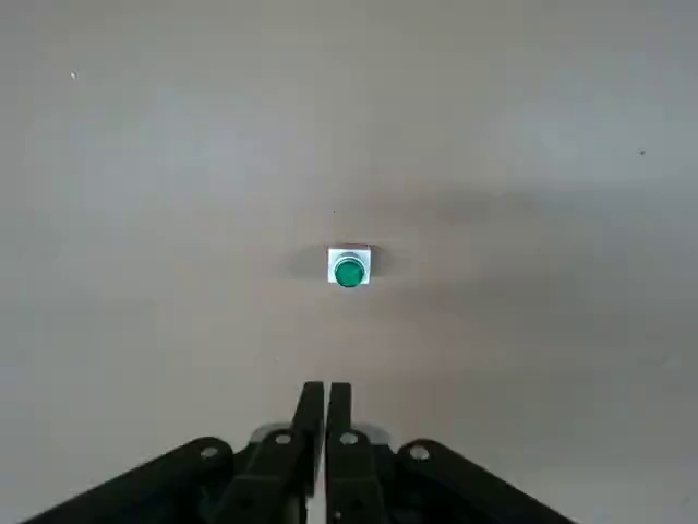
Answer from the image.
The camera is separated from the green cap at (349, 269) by 34 cm.
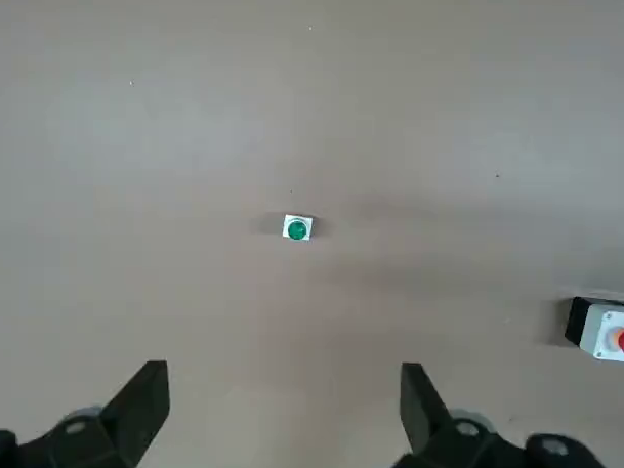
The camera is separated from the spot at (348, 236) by 59 cm.
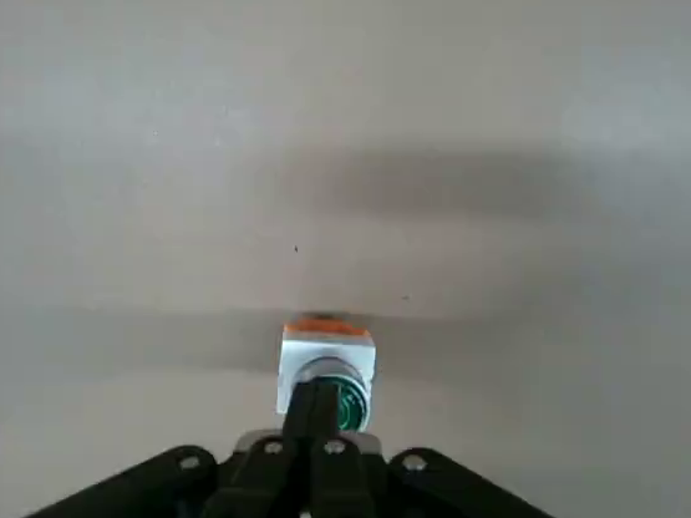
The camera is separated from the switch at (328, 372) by 18 cm.
